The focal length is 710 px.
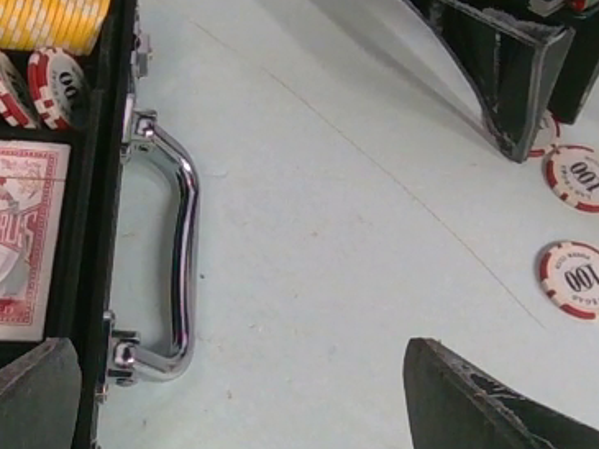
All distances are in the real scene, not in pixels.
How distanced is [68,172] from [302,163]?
0.376 feet

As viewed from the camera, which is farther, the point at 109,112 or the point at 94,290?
the point at 109,112

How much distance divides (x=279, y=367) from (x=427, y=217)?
4.29 inches

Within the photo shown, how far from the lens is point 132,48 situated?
32.1cm

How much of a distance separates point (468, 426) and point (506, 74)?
0.266 meters

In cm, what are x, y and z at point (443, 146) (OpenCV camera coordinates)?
(7.3, -3.9, 37.2)

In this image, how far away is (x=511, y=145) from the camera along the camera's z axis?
1.209 feet

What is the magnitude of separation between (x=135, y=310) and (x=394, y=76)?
0.640ft

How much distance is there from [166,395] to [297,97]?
0.566 feet

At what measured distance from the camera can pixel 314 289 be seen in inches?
12.35

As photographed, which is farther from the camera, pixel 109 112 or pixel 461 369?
pixel 109 112

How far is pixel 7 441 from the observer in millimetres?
102

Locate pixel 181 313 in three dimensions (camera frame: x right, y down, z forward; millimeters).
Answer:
(-49, 37, 287)

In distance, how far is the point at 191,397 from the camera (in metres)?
0.276

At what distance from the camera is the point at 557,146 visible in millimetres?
388

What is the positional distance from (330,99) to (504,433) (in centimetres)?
29.6

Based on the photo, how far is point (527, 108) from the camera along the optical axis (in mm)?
348

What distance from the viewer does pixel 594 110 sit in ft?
1.339

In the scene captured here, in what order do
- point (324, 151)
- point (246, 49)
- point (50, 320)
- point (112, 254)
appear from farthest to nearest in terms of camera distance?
point (246, 49) > point (324, 151) > point (112, 254) > point (50, 320)

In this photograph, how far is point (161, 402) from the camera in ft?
0.896

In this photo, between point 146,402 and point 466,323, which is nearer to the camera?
point 146,402

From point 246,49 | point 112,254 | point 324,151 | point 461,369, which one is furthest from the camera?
point 246,49

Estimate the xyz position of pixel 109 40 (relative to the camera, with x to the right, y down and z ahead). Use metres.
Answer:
(-0.085, -0.082, 0.313)
